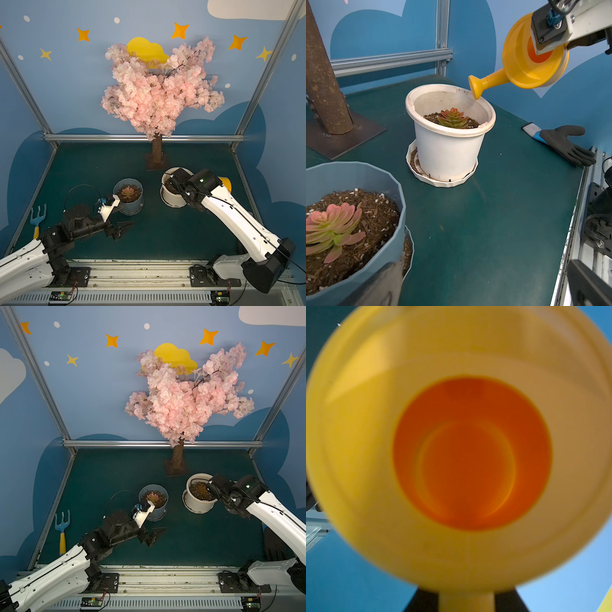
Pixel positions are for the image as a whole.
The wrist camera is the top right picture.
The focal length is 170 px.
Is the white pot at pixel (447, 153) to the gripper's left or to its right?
My answer: left.
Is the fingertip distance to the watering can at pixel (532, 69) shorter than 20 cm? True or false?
False.
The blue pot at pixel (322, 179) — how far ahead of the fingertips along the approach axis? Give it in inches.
4.3 in more.
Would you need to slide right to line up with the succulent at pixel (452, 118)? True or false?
False.
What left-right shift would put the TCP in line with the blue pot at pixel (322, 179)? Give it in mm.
About 190 mm left, I think.
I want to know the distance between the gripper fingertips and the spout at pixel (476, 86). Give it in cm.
Looks like 29.6 cm.
